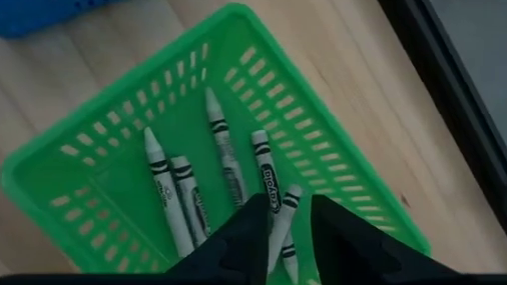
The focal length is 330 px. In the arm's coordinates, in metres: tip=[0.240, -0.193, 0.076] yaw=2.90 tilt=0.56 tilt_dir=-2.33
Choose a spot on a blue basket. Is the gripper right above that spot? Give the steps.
Blue basket: pixel (5, 1)
Going straight down, the gripper lands at: (235, 201)
Offset right in the picture ≈ -0.098 m
Offset up in the picture ≈ 0.073 m
Picture right, in the arm's axes = (cos(yaw), sin(yaw)) = (cos(2.90), sin(2.90)) = (-0.971, 0.239)
Picture up, in the arm's axes = (-sin(yaw), cos(yaw)) = (-0.239, -0.971)
Move = offset right · picture right + offset up · picture up = -0.098 · (-0.971, 0.239) + 0.073 · (-0.239, -0.971) = (0.078, -0.094) m
Goal = tip + move = (0.240, -0.193) + (0.078, -0.094) = (0.318, -0.287) m
Distance to move = √(0.078² + (-0.094)²) = 0.122 m
Lined up (within 0.02 m)? 0.122 ≥ 0.02, so no
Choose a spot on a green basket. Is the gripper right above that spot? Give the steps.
Green basket: pixel (76, 178)
Going straight down, the gripper lands at: (235, 201)
Offset right in the picture ≈ -0.078 m
Offset up in the picture ≈ 0.012 m
Picture right, in the arm's axes = (cos(yaw), sin(yaw)) = (cos(2.90), sin(2.90)) = (-0.971, 0.239)
Picture up, in the arm's axes = (-sin(yaw), cos(yaw)) = (-0.239, -0.971)
Move = offset right · picture right + offset up · picture up = -0.078 · (-0.971, 0.239) + 0.012 · (-0.239, -0.971) = (0.073, -0.030) m
Goal = tip + move = (0.240, -0.193) + (0.073, -0.030) = (0.313, -0.223) m
Distance to move = √(0.073² + (-0.030)²) = 0.079 m
Lined up (within 0.02 m)? 0.079 ≥ 0.02, so no
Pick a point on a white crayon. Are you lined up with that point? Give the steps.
White crayon: pixel (159, 166)
Going straight down, the gripper lands at: (235, 201)
Offset right in the picture ≈ -0.043 m
Offset up in the picture ≈ 0.018 m
Picture right, in the arm's axes = (cos(yaw), sin(yaw)) = (cos(2.90), sin(2.90)) = (-0.971, 0.239)
Picture up, in the arm's axes = (-sin(yaw), cos(yaw)) = (-0.239, -0.971)
Move = offset right · picture right + offset up · picture up = -0.043 · (-0.971, 0.239) + 0.018 · (-0.239, -0.971) = (0.037, -0.028) m
Goal = tip + move = (0.240, -0.193) + (0.037, -0.028) = (0.277, -0.221) m
Distance to move = √(0.037² + (-0.028)²) = 0.046 m
Lined up (within 0.02 m)? 0.046 ≥ 0.02, so no
